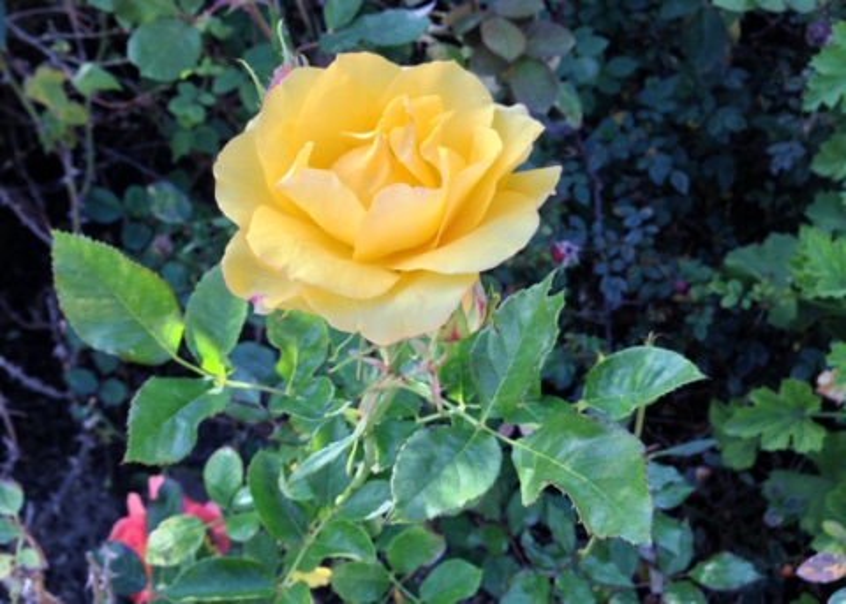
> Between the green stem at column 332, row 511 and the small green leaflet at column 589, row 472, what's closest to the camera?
the small green leaflet
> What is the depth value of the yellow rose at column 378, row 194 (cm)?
about 41.6 cm
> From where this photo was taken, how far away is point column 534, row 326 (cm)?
about 46.7 cm
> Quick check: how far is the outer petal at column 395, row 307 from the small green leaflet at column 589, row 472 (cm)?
about 8.4 cm
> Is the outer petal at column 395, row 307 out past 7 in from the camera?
yes
